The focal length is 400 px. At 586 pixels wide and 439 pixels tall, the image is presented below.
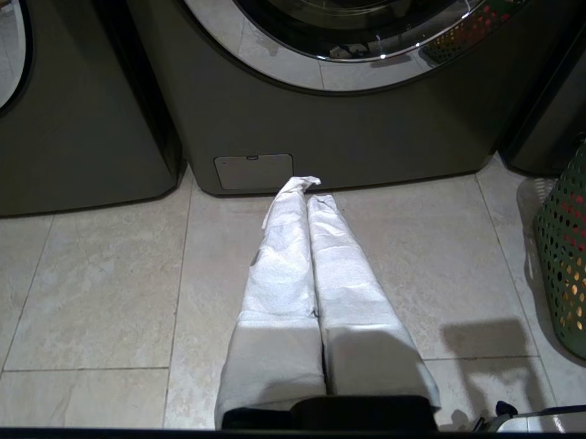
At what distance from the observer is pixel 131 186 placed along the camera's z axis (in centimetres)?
86.2

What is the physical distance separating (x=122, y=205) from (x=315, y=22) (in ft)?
1.985

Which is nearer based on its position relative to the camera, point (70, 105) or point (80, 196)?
point (70, 105)

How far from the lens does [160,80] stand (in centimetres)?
65.1

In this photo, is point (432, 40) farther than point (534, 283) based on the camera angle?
No

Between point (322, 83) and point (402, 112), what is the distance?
0.568 feet

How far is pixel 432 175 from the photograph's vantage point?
90.2cm

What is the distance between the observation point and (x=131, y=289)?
31.91 inches

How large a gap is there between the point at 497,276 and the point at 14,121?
3.110 feet

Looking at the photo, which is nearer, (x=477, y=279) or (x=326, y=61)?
(x=326, y=61)

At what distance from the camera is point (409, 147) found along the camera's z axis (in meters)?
0.818

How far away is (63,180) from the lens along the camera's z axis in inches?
32.11

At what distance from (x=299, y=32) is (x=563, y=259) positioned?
58.2 cm

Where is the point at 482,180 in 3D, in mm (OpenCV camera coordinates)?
(425, -88, 923)

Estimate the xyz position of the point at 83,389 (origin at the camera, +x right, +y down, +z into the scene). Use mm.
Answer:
(-389, 317, 708)

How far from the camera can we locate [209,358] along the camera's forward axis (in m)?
0.732

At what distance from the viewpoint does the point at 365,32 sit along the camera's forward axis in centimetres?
60.9

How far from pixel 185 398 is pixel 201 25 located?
0.614m

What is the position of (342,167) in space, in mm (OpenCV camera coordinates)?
(100, -110, 842)

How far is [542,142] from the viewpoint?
84.2 centimetres

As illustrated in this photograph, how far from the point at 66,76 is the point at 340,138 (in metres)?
0.486
